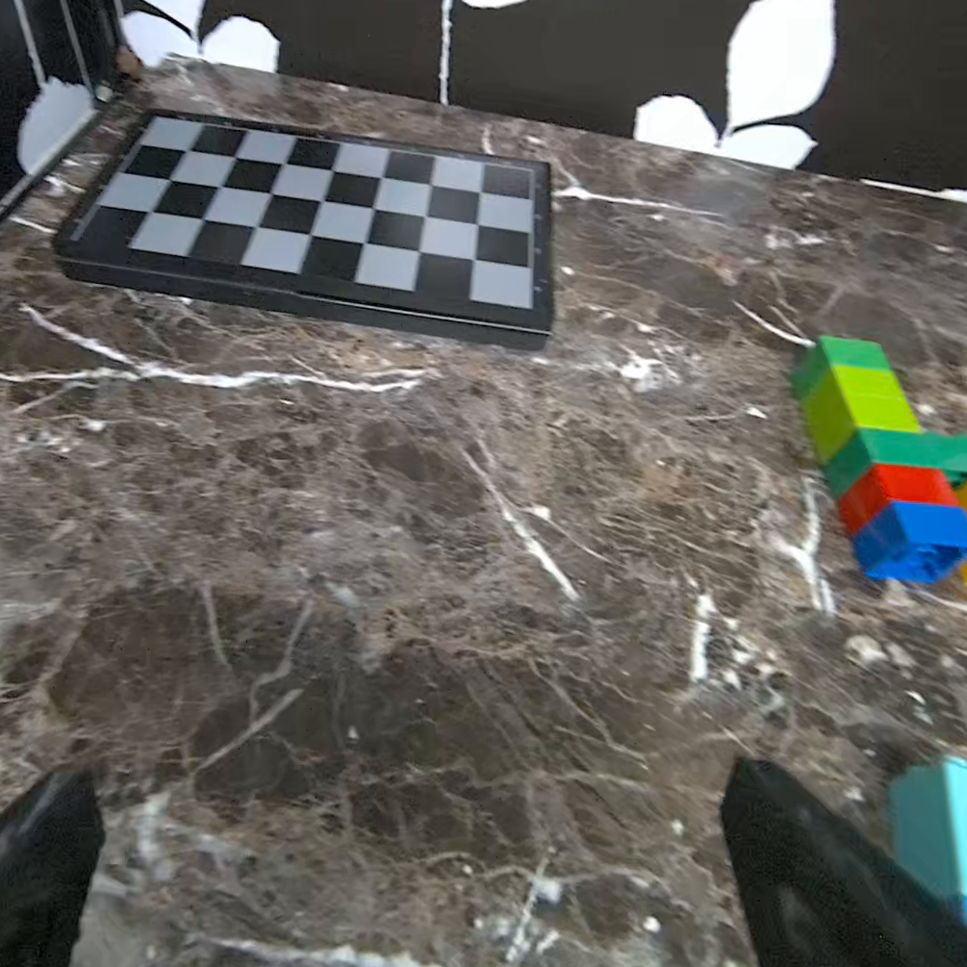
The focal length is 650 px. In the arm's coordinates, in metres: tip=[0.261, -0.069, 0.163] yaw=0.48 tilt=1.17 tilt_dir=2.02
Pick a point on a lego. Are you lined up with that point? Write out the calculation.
Lego: pixel (915, 453)
Going straight down, the gripper lands at: (367, 911)
Offset right in the picture ≈ 0.247 m
Offset up in the picture ≈ 0.161 m
Picture right, in the arm's axes = (cos(yaw), sin(yaw)) = (cos(0.48), sin(0.48)) = (0.887, 0.462)
Picture up, in the arm's axes = (-sin(yaw), cos(yaw)) = (-0.462, 0.887)
Move = offset right * picture right + offset up * picture up = 0.247 * (0.887, 0.462) + 0.161 * (-0.462, 0.887) = (0.145, 0.257) m
Goal = tip + move = (0.261, -0.069) + (0.145, 0.257) = (0.406, 0.188) m
Distance to move = sqrt(0.145^2 + 0.257^2) = 0.295 m
Lined up (within 0.02 m)? 0.295 >= 0.02, so no
